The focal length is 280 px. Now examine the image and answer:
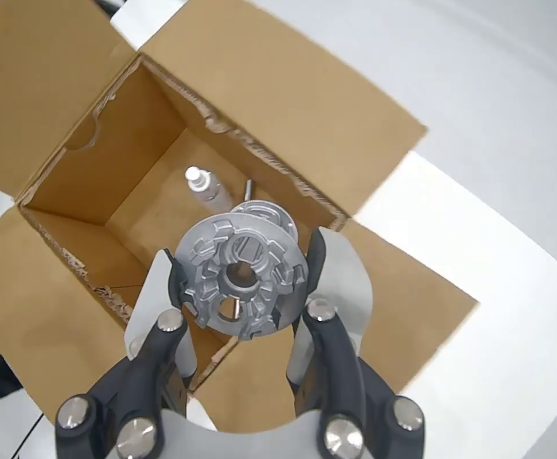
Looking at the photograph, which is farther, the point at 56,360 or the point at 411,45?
the point at 411,45

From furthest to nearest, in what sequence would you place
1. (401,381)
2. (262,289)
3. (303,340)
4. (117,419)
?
(401,381), (262,289), (303,340), (117,419)

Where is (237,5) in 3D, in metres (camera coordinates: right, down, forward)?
(-0.049, -0.267, 0.318)

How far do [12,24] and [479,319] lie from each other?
0.666m

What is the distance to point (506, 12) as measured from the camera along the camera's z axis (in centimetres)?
117.3

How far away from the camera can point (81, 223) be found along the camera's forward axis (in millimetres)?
385

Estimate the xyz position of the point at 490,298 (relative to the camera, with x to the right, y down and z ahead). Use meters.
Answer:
(0.305, 0.101, 0.410)

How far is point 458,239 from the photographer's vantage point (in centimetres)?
42.3

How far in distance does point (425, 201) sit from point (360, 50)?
1040 millimetres

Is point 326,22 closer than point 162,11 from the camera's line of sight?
No

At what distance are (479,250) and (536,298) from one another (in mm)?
106

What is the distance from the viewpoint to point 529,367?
0.396m

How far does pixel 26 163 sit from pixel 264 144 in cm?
27.8

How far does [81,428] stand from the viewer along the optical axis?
5.9cm

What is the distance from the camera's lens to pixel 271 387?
0.250 metres

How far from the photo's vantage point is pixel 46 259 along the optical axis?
0.277m

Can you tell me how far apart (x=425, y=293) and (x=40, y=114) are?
430 millimetres

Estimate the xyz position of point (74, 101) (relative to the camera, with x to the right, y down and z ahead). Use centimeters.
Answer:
(-23.6, -14.8, 29.3)

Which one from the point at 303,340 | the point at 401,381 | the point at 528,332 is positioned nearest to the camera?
the point at 303,340

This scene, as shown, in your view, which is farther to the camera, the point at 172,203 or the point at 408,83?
the point at 408,83

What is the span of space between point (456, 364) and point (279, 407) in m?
0.298

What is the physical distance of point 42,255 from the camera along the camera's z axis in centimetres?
27.8

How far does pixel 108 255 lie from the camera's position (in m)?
0.362
